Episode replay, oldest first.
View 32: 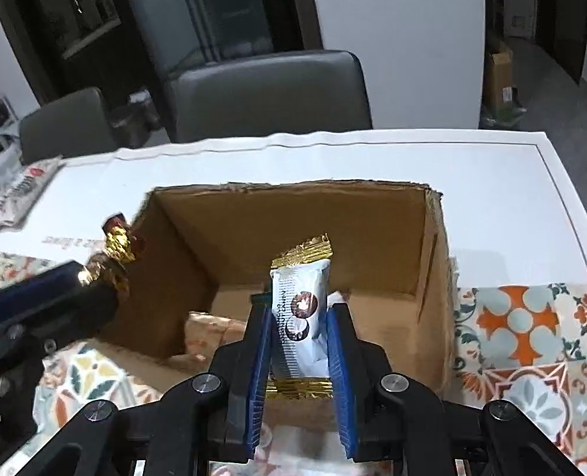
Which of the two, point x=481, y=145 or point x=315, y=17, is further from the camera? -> point x=315, y=17
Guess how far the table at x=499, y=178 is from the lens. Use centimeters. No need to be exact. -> 43
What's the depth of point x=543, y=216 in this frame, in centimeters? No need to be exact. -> 38
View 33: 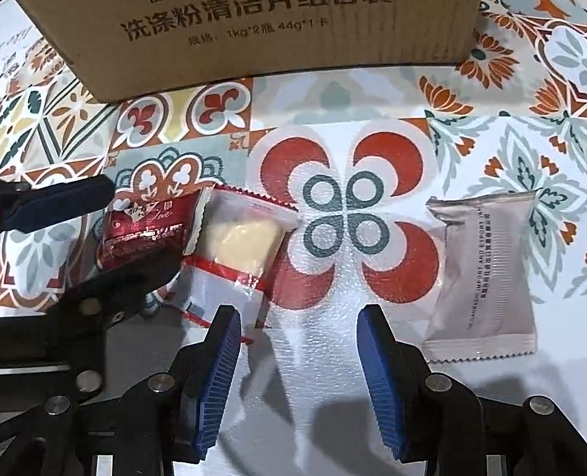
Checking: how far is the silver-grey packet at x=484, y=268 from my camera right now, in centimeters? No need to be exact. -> 12
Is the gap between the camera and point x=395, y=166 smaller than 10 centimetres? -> Nope.
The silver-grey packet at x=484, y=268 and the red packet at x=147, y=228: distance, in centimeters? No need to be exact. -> 14
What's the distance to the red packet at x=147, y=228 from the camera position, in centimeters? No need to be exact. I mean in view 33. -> 15
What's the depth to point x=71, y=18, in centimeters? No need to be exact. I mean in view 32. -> 204
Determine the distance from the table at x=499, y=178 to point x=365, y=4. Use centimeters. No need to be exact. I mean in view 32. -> 91
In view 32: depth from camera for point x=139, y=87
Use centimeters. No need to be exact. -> 231
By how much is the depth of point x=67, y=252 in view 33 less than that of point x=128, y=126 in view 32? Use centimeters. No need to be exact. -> 193
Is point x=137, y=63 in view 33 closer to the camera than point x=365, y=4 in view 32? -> Yep.
